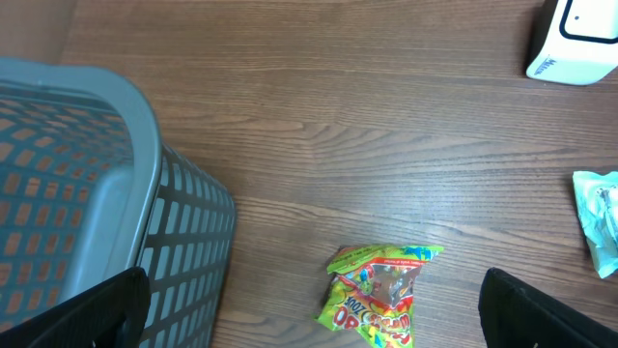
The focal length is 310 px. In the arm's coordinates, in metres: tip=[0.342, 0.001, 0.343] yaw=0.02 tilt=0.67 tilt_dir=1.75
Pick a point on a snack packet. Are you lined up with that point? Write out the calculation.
Snack packet: pixel (368, 307)
Spot straight below the gripper: (339, 251)
Offset right in the picture ≈ 0.037 m
Offset up in the picture ≈ -0.068 m
Picture right, in the arm's axes = (cos(yaw), sin(yaw)) = (cos(0.02), sin(0.02)) = (1.000, 0.020)
Picture up, in the arm's axes = (-sin(yaw), cos(yaw)) = (-0.020, 1.000)
Move = offset right × picture right + offset up × picture up = 0.037 × (1.000, 0.020) + (-0.068) × (-0.020, 1.000) = (0.038, -0.067) m
Target = tip + move = (0.342, 0.001) + (0.038, -0.067) = (0.380, -0.066) m
Length of the move = √(0.038² + (-0.067)²) = 0.077 m
Lined up (within 0.02 m)? 0.077 ≥ 0.02, so no
